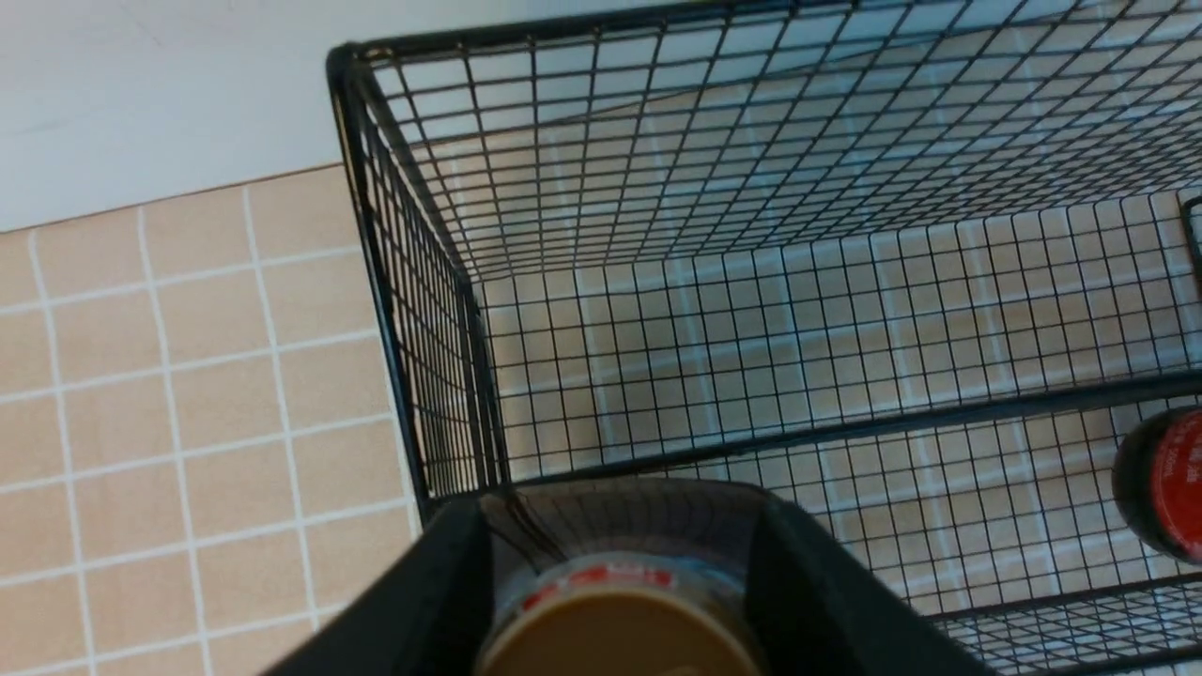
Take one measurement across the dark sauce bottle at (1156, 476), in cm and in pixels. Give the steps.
Physical size: about 5.5 cm
Opposite edges: (1156, 415), (1156, 549)
Size in pixels = 549 - 415 = 134 px
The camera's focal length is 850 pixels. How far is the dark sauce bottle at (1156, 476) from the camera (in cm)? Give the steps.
Distance from the camera = focal length * physical size / size in pixels = 850 * 5.5 / 134 = 34.9 cm
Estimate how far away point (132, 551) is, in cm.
38.5
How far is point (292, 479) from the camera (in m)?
0.391
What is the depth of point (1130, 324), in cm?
41.7
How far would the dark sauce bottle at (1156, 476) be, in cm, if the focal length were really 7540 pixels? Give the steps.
Distance from the camera = focal length * physical size / size in pixels = 7540 * 5.5 / 134 = 309.5 cm
